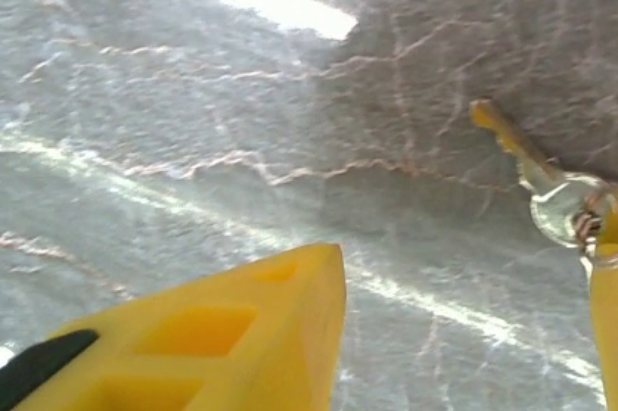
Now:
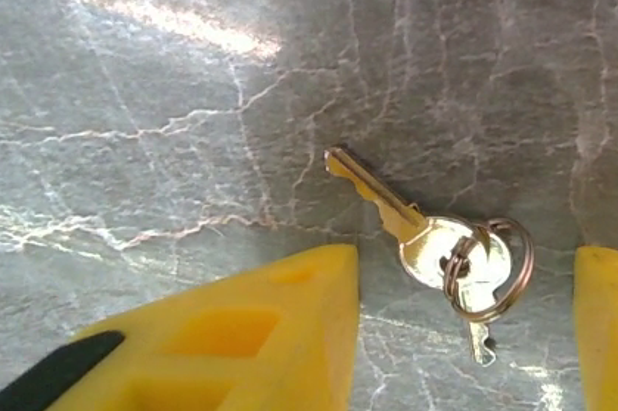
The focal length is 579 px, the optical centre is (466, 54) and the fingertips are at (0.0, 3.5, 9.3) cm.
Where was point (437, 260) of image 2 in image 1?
[568, 217]
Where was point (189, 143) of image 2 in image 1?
[346, 88]
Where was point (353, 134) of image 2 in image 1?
[499, 87]
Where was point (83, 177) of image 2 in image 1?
[249, 114]
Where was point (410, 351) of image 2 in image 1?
[532, 308]
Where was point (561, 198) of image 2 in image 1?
out of view
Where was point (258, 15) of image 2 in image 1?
out of view
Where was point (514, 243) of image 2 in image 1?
out of view
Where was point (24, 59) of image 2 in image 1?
[211, 2]
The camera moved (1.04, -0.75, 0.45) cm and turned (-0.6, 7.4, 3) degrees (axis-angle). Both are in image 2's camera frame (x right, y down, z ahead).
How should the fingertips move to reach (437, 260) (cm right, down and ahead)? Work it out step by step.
Same point in image 1: (568, 217)
Lens distortion: small
With the camera's turn undone = (568, 217) rotated by (0.6, -7.4, -3) degrees = (500, 205)
Disparity in x = 500 - 437 = 63 px
Pixels from centre = 500 - 466 = 34 px
Depth = (focal length × move right - pixels from centre × move ahead) / disparity = (579 × 1.04 - 34 × 0.45) / 63 = (602.16 - 15.3) / 63 = 586.86 / 63 = 9.3 cm
Right of the camera = (x - centre x) × depth / focal length = (437 - 466) × 9.3 / 579 = -0.5 cm
Down from the camera = (y - centre y) × depth / focal length = (260 - 54) × 9.3 / 579 = 3.3 cm
Offset = (right, down, depth) - fingertips = (-0.5, 3.3, 9.3) - (0.0, 3.5, 9.3) = (-0.5, -0.2, 0.0) cm
Between the fingers? yes
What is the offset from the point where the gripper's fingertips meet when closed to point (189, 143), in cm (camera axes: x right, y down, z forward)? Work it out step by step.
Same point in image 1: (346, 88)
Lens distortion: small
With the camera's turn undone = (346, 88) rotated by (0.6, -7.4, -3) degrees = (267, 91)
Disparity in x = 267 - 189 = 78 px
Pixels from centre = 267 - 466 = -199 px
Depth = (focal length × move right - pixels from centre × move ahead) / disparity = (579 × 1.04 - (-199) × 0.45) / 78 = (602.16 - (-89.55)) / 78 = 691.71 / 78 = 8.9 cm
Right of the camera = (x - centre x) × depth / focal length = (189 - 466) × 8.9 / 579 = -4.3 cm
Down from the camera = (y - centre y) × depth / focal length = (143 - 54) × 8.9 / 579 = 1.4 cm
Offset = (right, down, depth) - fingertips = (-4.3, 1.4, 8.9) - (0.0, 3.5, 9.3) = (-4.3, -2.1, -0.4) cm
Between the fingers? no
